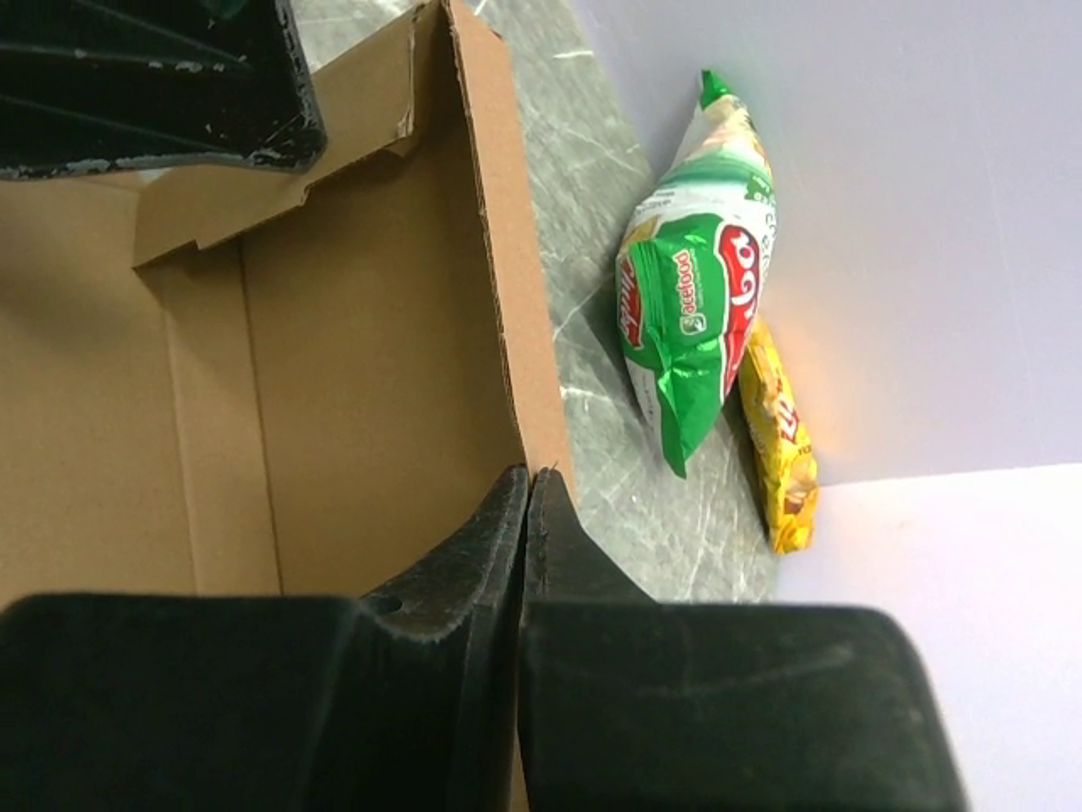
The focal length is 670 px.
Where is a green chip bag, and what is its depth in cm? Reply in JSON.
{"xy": [697, 249], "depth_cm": 36.9}
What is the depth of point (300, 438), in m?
0.204
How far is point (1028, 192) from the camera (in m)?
0.489
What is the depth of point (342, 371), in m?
0.190
